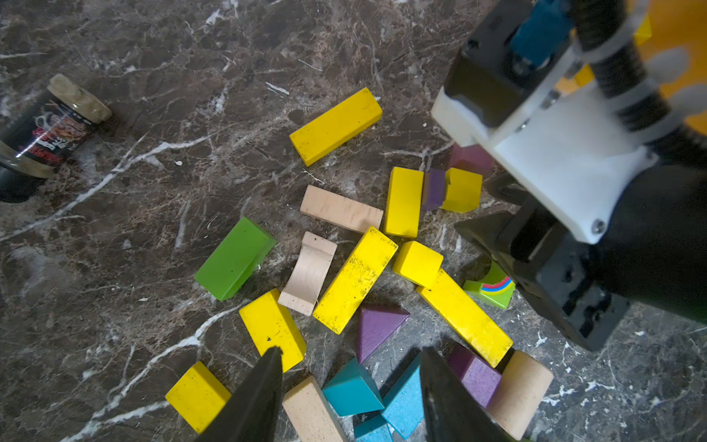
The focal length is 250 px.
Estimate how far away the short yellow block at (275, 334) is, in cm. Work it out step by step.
Actual size ≈ 5.8 cm
Edge pixels: (256, 299), (292, 366)
Apparent size = sqrt((292 - 256)^2 + (366 - 299)^2) = 76 px
Depth = focal length * actual size / apparent size = 250 * 5.8 / 76 = 19.1 cm
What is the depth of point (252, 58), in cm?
25.8
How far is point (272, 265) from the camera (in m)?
0.233
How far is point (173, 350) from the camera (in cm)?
21.8
